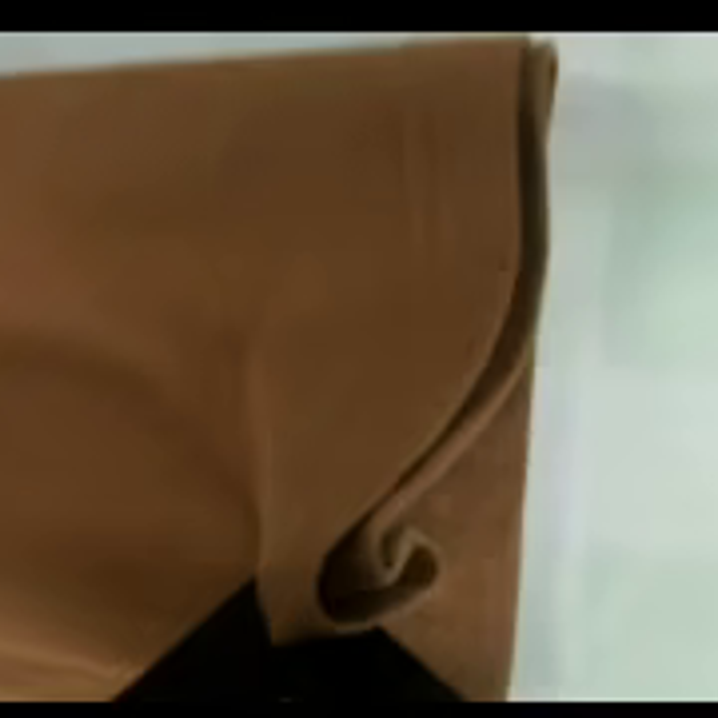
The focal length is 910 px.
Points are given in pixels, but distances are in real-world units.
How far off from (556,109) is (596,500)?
8.6 cm

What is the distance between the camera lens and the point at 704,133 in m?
0.184

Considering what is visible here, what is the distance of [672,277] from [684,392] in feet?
0.082

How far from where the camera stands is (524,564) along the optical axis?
0.221 m

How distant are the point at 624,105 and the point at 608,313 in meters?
0.041

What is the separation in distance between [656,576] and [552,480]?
0.107 ft

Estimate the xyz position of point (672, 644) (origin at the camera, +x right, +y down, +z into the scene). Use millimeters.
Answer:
(73, 67, 219)

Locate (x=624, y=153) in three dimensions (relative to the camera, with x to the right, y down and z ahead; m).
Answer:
(0.052, -0.040, 0.188)

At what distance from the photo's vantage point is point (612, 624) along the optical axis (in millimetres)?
221

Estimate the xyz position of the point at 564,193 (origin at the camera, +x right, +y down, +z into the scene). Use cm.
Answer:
(4.1, -3.3, 19.3)

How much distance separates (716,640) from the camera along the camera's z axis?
8.49 inches

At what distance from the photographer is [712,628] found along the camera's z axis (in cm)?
21.5

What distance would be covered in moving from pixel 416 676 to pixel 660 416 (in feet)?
0.301

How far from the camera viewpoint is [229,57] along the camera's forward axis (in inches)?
7.99

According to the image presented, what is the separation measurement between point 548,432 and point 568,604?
45 millimetres

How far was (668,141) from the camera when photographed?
18.6cm

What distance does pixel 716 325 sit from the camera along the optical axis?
0.633 feet

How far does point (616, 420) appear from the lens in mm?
204
